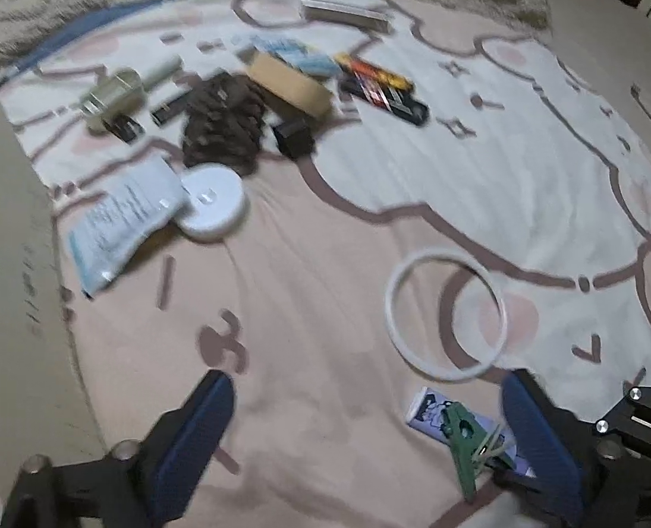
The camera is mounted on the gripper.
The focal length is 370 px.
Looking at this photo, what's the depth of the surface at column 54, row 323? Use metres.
It's roughly 0.175 m from the lens.
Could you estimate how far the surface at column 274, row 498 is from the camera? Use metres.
It's 0.159 m away.
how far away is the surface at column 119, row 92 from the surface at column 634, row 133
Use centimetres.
My estimate is 57.1 cm.
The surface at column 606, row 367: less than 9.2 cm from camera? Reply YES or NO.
NO
